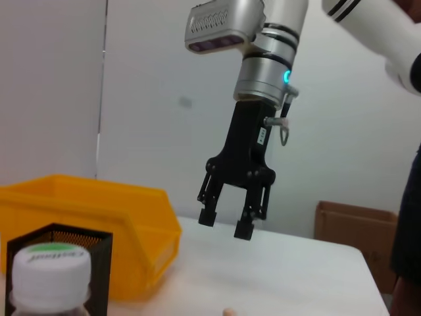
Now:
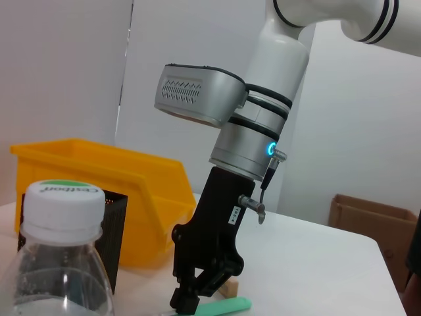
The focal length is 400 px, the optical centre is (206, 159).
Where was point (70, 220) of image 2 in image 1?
[58, 287]
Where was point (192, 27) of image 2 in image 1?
[165, 54]
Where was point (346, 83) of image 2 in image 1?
[320, 93]
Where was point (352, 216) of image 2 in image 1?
[337, 222]
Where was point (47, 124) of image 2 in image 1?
[26, 161]
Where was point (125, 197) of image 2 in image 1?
[110, 235]
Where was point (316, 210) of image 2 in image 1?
[301, 219]
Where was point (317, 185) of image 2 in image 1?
[300, 194]
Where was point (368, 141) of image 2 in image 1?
[346, 147]
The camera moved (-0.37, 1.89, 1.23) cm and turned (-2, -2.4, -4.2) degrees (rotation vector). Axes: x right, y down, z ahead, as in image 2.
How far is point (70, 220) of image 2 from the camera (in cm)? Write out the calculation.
Same point in image 1: (58, 287)
Lens distortion: small
With the camera's turn undone = (58, 287) rotated by (2, 2.4, 4.2) degrees = (70, 260)
Disparity in y = 260 - 220 = 40 px
Pixels from centre = 260 - 159 = 101 px
Depth = (focal length * move down - pixels from centre * move ahead) / disparity = (400 * 1.89 - 101 * 1.23) / 40 = (756 - 124.23) / 40 = 631.77 / 40 = 15.8 cm
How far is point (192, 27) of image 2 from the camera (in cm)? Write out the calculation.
Same point in image 1: (165, 54)
Lens distortion: small
With the camera's turn undone = (165, 54) rotated by (2, 2.4, 4.2) degrees = (190, 37)
Disparity in y = 37 - 27 = 10 px
Pixels from centre = 37 - 159 = -122 px
Depth = (focal length * move down - pixels from centre * move ahead) / disparity = (400 * 1.89 - (-122) * 1.23) / 10 = (756 - (-150.06)) / 10 = 906.06 / 10 = 90.6 cm
